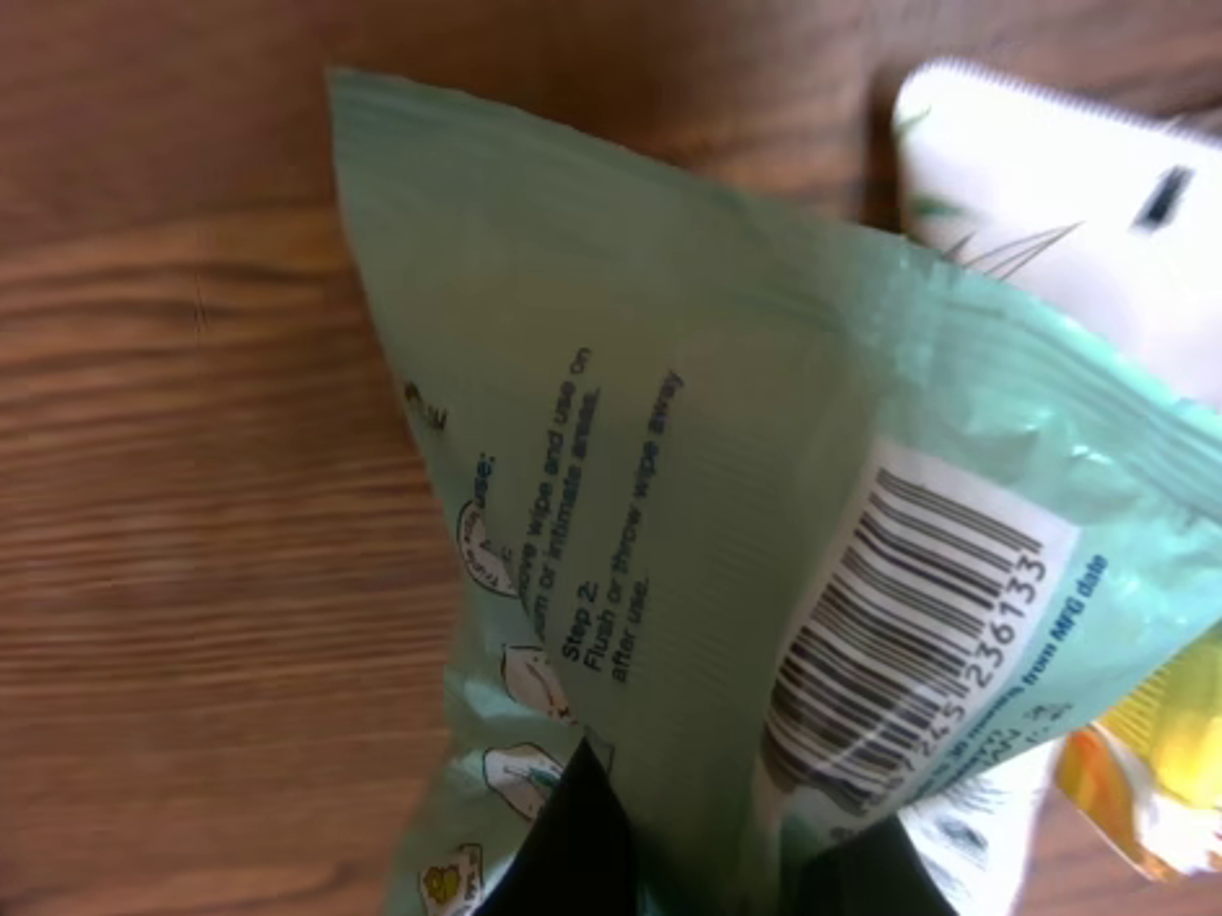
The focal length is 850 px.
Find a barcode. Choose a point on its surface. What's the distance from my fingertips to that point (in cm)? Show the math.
Where the fingertips would meet: at (687, 768), depth ≈ 9.5 cm
Barcode: at (948, 556), depth ≈ 5.9 cm
Forward = object depth - fingertip depth = 5.9 - 9.5 = -3.6 cm
Right of the fingertips ≈ 1.9 cm
Down from the fingertips ≈ -2.8 cm
Total distance = √(forward² + right² + down²) = √((-3.6)² + 1.9² + (-2.8)²) = 4.9 cm
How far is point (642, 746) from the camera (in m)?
0.068
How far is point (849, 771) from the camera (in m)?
0.062
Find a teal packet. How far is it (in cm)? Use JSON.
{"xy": [857, 522], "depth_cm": 6.1}
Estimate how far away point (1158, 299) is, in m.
0.100
